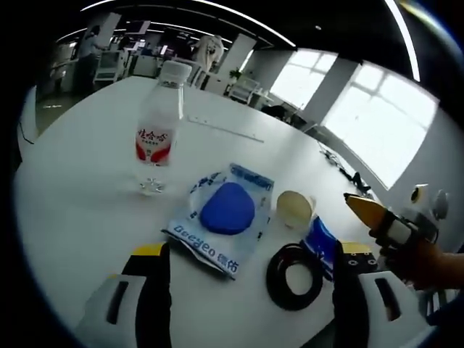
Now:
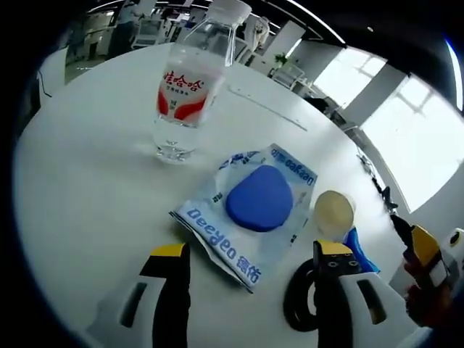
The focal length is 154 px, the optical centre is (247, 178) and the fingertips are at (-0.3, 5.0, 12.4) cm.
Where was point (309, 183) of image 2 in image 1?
[268, 188]
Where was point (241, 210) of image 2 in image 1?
[213, 221]
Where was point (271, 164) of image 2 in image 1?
[232, 180]
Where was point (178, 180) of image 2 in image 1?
[160, 207]
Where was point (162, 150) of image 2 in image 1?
[144, 186]
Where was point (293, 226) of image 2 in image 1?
[259, 225]
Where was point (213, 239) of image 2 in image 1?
[195, 244]
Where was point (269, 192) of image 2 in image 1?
[233, 203]
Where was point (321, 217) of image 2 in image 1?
[284, 214]
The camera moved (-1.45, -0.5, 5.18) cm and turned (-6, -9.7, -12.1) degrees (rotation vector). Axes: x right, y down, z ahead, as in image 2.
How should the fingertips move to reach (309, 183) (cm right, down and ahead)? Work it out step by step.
Same point in image 1: (268, 188)
Lens distortion: too large to triangulate
Depth by eye ≈ 24.5 cm
Right of the camera ≈ 10.6 cm
Down from the camera ≈ 0.7 cm
From the fingertips = (right, down, depth) - fingertips = (10.6, 0.7, 24.5) - (-0.3, 5.0, 12.4) = (10.9, -4.3, 12.1) cm
Between the fingers? no
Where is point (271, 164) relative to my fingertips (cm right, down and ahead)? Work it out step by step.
Same point in image 1: (232, 180)
Lens distortion: too large to triangulate
Depth by eye ≈ 24.1 cm
Right of the camera = (x - centre x) × depth / focal length = (271 - 247) × 24.1 / 154 = 3.8 cm
Down from the camera = (y - centre y) × depth / focal length = (164 - 178) × 24.1 / 154 = -2.2 cm
From the fingertips = (right, down, depth) - fingertips = (3.8, -2.2, 24.1) - (-0.3, 5.0, 12.4) = (4.1, -7.2, 11.7) cm
Between the fingers? no
